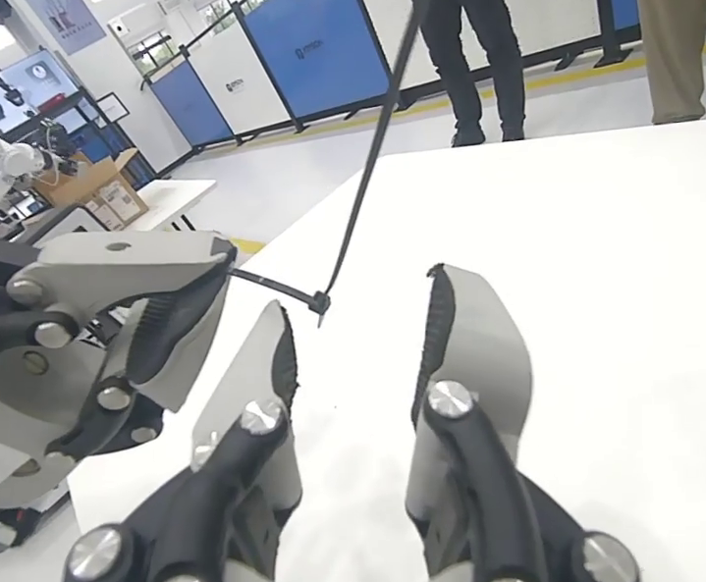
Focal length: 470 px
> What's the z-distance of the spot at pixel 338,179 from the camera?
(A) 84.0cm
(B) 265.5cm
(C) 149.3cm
B
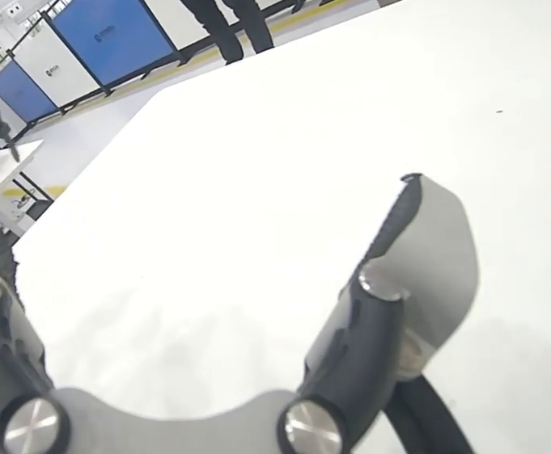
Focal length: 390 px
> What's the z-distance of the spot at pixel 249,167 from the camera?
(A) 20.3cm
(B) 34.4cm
B
